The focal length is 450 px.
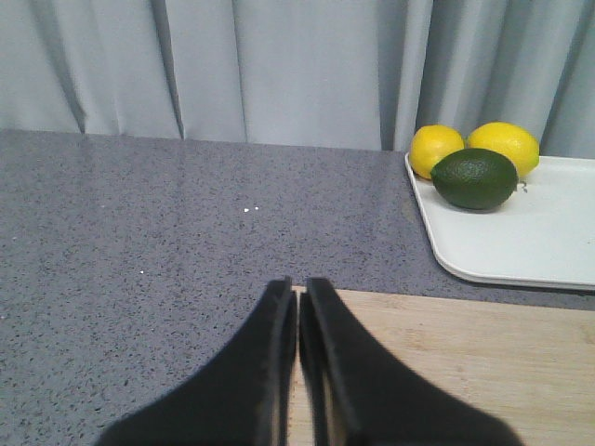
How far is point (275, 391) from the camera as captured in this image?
70 millimetres

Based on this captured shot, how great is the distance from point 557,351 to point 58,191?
0.498 meters

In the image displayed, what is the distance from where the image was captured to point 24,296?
0.366 m

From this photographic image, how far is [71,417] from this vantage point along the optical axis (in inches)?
10.89

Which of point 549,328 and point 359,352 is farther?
point 549,328

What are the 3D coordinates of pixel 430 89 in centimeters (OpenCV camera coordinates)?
(18.3, -15.6, 63.2)

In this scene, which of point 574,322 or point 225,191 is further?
point 225,191

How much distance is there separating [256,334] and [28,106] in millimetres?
674

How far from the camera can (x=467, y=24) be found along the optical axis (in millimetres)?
580

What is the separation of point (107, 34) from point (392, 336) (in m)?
0.499

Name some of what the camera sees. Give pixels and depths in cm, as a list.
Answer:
- dark green avocado (474, 177): 46.5 cm

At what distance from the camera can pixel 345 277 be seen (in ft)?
1.305

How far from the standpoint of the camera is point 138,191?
20.31 inches

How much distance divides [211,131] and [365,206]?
0.259 metres

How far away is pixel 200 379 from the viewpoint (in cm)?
7.1

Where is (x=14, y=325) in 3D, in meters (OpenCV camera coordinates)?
(-0.209, 0.091, 0.338)

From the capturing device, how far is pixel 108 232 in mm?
446

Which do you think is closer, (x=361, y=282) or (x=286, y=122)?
(x=361, y=282)
